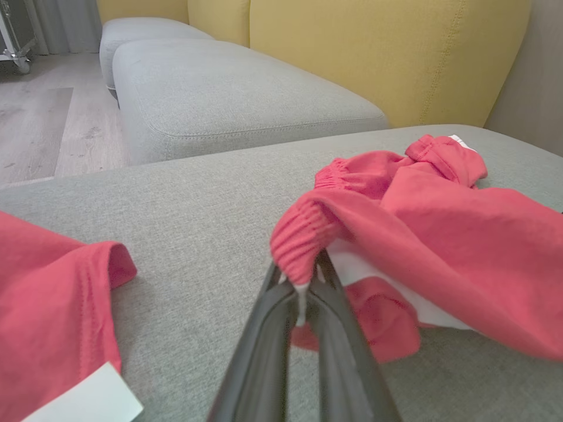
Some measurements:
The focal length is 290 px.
Of pixel (99, 101) and the yellow backrest at pixel (382, 53), the more remote from the camera is pixel (99, 101).
Measured in 3D, the distance from pixel (97, 116) to the yellow backrest at pixel (382, 53) is 133.7 cm.
Measured from the camera, pixel (97, 281) is 14.6 cm away.
